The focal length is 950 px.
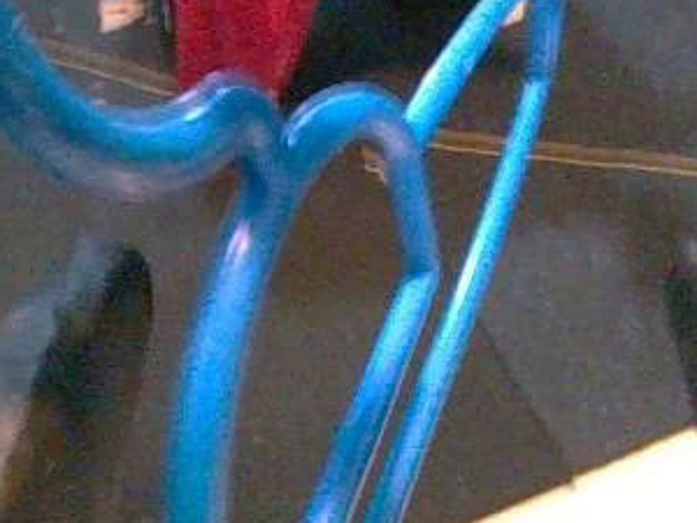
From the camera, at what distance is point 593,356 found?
106.8 centimetres

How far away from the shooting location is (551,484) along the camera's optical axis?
99.2cm

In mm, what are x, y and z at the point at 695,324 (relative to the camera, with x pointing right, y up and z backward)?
(36, -6, -102)

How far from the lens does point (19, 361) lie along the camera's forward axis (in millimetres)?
77

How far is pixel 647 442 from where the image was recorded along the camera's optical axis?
0.997 meters

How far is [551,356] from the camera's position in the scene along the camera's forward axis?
1080mm

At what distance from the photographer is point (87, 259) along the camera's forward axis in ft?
0.304

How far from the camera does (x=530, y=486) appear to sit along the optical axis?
39.13 inches

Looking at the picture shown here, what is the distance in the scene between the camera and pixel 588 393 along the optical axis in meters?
1.041

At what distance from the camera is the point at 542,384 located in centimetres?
105.9
